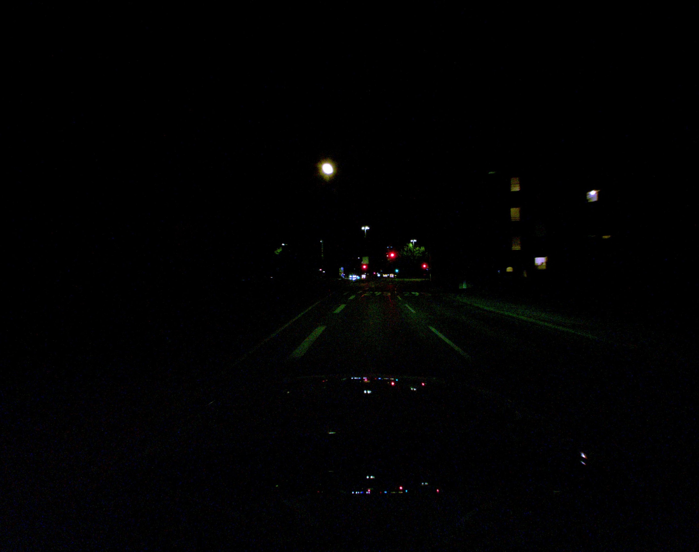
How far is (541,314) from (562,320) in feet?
4.14

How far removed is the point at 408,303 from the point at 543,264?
18.4m

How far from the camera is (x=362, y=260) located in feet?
210

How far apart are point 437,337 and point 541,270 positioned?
23.8 m

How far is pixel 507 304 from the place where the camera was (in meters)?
11.9

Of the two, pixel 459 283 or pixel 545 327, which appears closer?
pixel 545 327

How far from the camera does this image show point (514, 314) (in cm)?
915

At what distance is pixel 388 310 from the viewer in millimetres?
11355

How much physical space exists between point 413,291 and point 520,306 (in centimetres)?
1344

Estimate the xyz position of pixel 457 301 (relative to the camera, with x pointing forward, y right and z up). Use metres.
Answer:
(14.64, 5.77, -1.50)

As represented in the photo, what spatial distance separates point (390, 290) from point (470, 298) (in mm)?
10590

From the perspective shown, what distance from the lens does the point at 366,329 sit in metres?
7.31

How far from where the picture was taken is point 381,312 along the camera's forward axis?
35.1 feet

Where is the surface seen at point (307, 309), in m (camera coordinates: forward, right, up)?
(11.67, -2.08, -1.54)

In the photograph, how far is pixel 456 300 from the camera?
49.8 feet

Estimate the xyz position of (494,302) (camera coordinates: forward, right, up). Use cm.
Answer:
(1295, 693, -135)

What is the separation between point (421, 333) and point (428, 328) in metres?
0.66

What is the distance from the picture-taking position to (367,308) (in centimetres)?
1212

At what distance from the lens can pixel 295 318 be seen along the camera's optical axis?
9251mm
